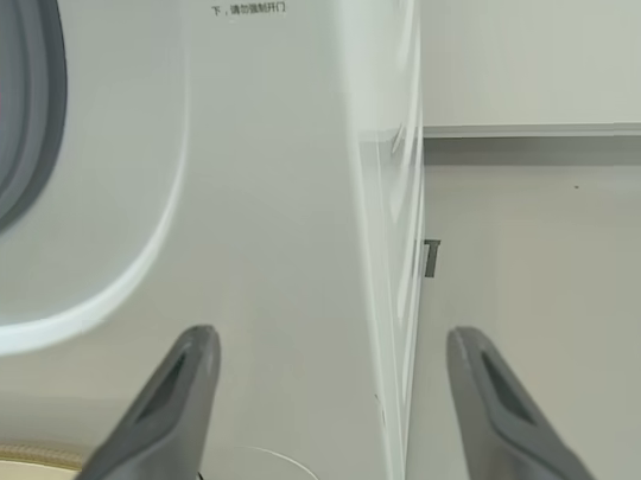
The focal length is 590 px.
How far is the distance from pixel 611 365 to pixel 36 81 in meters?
0.557

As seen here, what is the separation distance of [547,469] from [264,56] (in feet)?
0.648

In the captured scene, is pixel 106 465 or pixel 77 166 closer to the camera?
pixel 106 465

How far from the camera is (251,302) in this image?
31.2cm

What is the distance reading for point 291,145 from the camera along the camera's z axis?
257mm

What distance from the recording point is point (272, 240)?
0.939 ft

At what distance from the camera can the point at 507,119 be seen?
83.6 cm

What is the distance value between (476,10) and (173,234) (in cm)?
60.4

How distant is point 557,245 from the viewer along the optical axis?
0.754m

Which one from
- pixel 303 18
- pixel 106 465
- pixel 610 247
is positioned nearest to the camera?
pixel 106 465

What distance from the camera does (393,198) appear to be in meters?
0.375

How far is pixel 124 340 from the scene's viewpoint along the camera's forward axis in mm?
343

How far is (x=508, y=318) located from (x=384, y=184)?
0.391m

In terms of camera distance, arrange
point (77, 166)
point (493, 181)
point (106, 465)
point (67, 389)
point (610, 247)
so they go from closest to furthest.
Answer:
point (106, 465), point (77, 166), point (67, 389), point (610, 247), point (493, 181)

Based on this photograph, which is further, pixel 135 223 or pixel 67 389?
pixel 67 389

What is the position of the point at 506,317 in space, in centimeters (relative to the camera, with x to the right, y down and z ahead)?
(20.9, 8.6, 65.7)

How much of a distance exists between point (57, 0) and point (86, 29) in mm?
15

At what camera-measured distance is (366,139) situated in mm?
271

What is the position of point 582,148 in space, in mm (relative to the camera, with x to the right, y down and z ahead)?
(406, -141, 948)

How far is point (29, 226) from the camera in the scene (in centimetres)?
32.9

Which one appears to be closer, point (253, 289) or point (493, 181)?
point (253, 289)

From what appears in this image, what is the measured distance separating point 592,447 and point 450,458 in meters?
0.127

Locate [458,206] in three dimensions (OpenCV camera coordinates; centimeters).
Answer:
(19.5, -4.7, 85.2)
